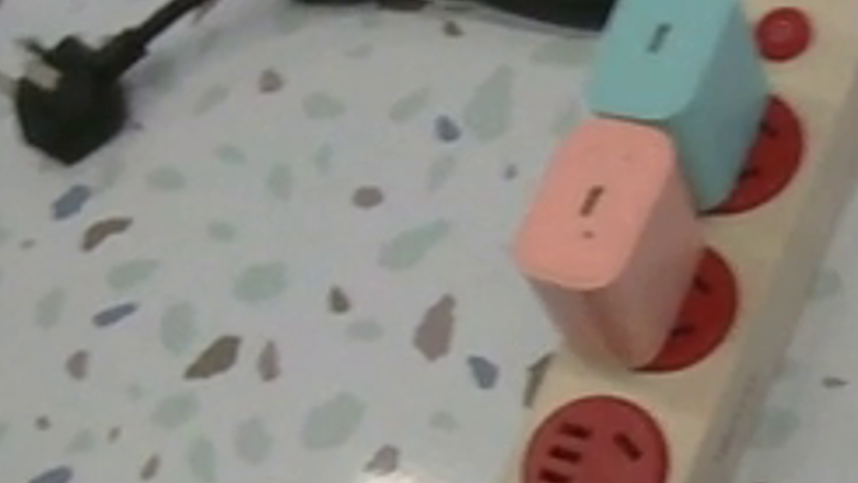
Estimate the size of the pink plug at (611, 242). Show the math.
Physical size ≈ 5.3 cm
Edges: (570, 342), (658, 129)
Size in pixels = √((658 − 570)² + (342 − 129)²) = 230 px
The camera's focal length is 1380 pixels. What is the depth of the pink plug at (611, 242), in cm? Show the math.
Depth = focal length × physical size / size in pixels = 1380 × 5.3 / 230 = 31.8 cm
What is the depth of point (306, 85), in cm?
45.3
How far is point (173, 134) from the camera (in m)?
0.47
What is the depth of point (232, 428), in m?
0.41
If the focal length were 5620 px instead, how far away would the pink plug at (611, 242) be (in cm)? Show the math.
Depth = focal length × physical size / size in pixels = 5620 × 5.3 / 230 = 129.5 cm
